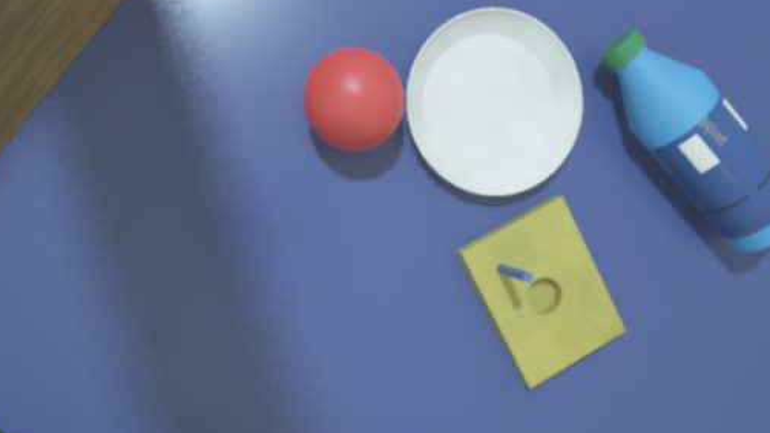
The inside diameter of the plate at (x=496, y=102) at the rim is 130 millimetres.
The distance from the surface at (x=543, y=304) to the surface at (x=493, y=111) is 153 millimetres.
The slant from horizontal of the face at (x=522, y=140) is 0°.
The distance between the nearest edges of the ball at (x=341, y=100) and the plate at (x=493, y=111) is 9 millimetres.
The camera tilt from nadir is 10°.
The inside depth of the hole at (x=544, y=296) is 13 millimetres.
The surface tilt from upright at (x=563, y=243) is 90°.
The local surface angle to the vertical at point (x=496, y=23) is 44°.
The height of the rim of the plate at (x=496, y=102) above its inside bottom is 16 millimetres.
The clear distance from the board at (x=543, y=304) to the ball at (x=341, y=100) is 101 millimetres.
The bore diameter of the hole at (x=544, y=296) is 29 millimetres.
